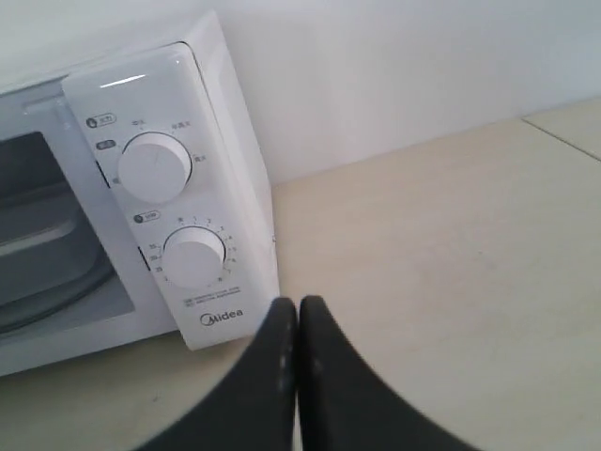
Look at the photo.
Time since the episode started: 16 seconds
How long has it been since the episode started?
16 seconds
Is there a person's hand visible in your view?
No, there isn't.
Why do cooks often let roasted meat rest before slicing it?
Resting helps the meat keep more of its juices when it is cut.
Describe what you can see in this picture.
A white Midea microwave with two round dials stands on a pale tabletop against a white wall, with dark gripper fingers at the bottom of the view.
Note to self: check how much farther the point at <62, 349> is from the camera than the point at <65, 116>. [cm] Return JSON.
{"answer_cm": 8.0}
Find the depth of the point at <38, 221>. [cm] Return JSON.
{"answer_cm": 49.8}
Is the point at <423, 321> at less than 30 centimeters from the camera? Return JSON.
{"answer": false}
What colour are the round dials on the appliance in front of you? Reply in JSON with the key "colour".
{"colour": "white"}
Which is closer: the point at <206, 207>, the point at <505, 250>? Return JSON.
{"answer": "point at <206, 207>"}
